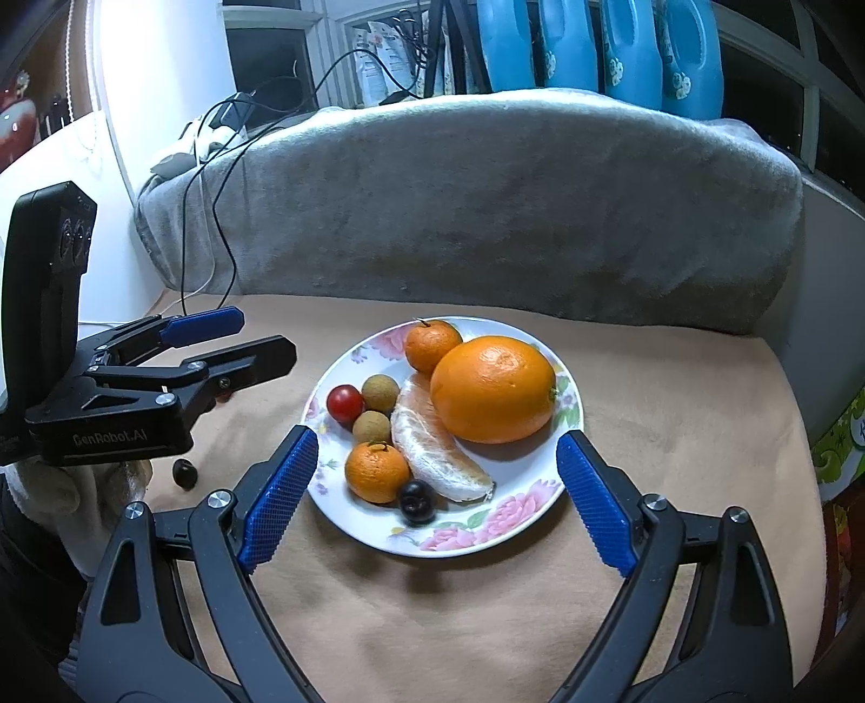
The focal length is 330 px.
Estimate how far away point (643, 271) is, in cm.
23.0
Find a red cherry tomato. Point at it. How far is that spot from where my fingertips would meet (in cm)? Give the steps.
Where the fingertips would meet: at (437, 433), depth ≈ 12.9 cm
Red cherry tomato: at (344, 403), depth ≈ 20.8 cm
Forward = object depth − fingertip depth = 20.8 − 12.9 = 7.9 cm
Right of the fingertips ≈ -6.0 cm
Down from the fingertips ≈ 0.4 cm
Distance = √(forward² + right² + down²) = √(7.9² + (-6.0)² + 0.4²) = 9.9 cm
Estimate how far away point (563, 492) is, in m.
0.171
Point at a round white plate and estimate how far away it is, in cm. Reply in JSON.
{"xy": [487, 532], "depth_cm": 14.1}
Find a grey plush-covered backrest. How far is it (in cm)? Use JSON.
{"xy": [487, 206], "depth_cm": 24.1}
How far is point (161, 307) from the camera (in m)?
0.423
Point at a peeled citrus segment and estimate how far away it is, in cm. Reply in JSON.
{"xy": [432, 449], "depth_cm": 18.5}
